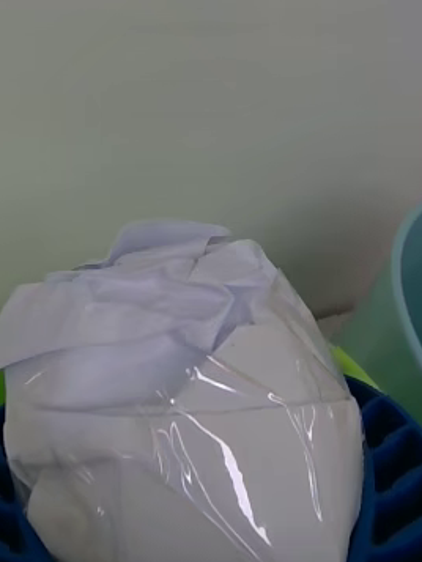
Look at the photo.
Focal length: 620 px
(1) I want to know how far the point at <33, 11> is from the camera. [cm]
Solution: About 21.8 centimetres.
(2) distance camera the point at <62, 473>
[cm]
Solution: Roughly 9.1 centimetres from the viewpoint.
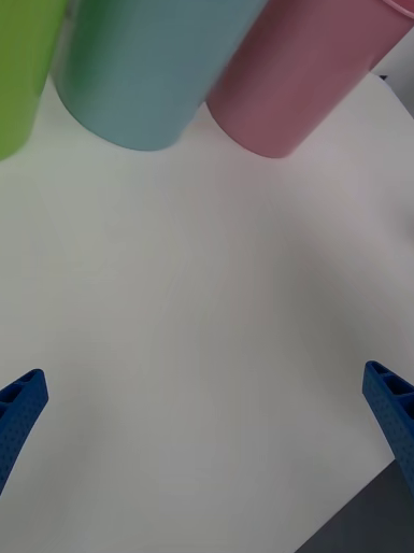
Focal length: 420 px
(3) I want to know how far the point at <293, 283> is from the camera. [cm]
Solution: About 46.5 centimetres.
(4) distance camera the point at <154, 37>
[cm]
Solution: Roughly 33.9 centimetres from the viewpoint.
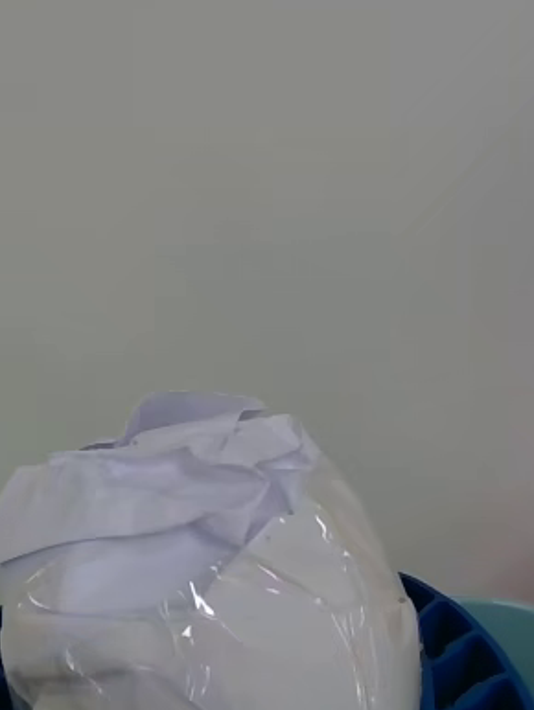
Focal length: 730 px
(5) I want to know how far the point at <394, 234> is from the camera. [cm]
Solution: About 34.0 centimetres.
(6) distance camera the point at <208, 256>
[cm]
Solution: Roughly 29.5 centimetres from the viewpoint.
